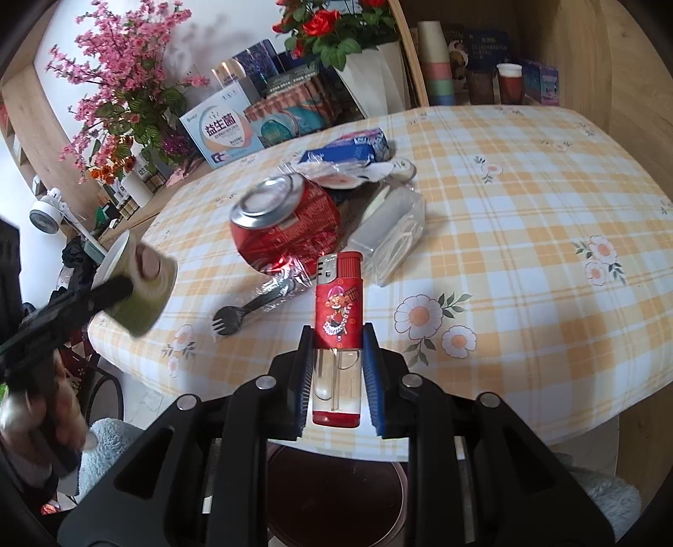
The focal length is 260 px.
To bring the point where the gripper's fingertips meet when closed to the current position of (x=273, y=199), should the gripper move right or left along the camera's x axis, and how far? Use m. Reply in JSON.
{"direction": "left", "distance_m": 0.050}

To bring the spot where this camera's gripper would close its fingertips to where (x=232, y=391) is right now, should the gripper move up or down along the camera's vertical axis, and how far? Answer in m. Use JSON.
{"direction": "down", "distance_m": 0.075}

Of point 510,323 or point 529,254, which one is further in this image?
point 529,254

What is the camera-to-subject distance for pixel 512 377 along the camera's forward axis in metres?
0.139

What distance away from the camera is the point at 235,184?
1.680 feet

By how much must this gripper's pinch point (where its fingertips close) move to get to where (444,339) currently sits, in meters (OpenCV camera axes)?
(0.079, 0.016, 0.047)

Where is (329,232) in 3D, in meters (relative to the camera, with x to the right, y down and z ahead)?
(-0.008, -0.036, 0.250)

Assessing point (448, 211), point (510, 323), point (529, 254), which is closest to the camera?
point (510, 323)

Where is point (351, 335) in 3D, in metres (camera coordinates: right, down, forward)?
(0.006, 0.029, 0.112)

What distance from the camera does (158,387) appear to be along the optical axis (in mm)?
251

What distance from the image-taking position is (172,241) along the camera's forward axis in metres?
0.462

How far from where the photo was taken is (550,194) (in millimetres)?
219

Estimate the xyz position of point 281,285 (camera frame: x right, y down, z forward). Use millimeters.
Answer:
(-53, 15, 244)

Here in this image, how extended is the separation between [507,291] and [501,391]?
8.3 centimetres

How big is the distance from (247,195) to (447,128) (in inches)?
14.64

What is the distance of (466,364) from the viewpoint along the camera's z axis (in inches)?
6.25

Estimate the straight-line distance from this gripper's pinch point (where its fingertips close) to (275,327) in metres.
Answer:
0.125

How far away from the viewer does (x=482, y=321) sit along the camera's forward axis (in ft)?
0.569

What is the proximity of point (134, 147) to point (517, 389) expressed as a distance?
4.972 ft

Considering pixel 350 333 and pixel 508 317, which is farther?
pixel 508 317

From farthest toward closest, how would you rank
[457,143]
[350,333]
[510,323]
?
[457,143]
[510,323]
[350,333]

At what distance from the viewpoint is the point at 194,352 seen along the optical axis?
0.249 m

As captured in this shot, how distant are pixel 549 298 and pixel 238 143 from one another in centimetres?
84.8

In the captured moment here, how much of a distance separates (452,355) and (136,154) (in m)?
1.490

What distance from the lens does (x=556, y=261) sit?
173 millimetres

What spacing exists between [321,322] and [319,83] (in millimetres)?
655

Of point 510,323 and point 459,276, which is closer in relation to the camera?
point 510,323
